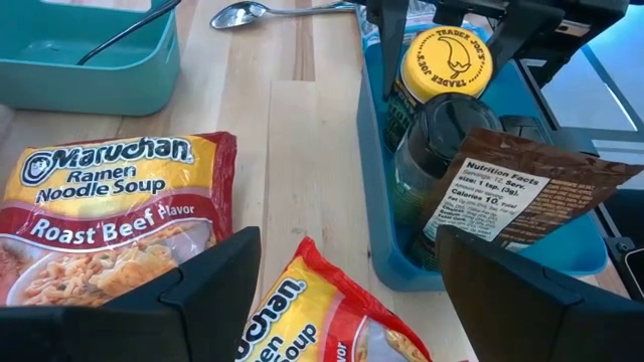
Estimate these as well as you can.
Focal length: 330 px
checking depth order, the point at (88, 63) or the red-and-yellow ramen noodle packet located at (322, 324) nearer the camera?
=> red-and-yellow ramen noodle packet located at (322, 324)
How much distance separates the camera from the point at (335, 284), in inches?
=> 7.6
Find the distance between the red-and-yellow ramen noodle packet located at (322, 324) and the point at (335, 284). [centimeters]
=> 2.7
